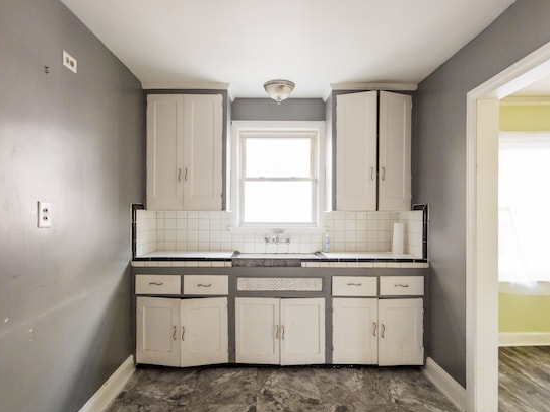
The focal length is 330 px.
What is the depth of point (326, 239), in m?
3.311
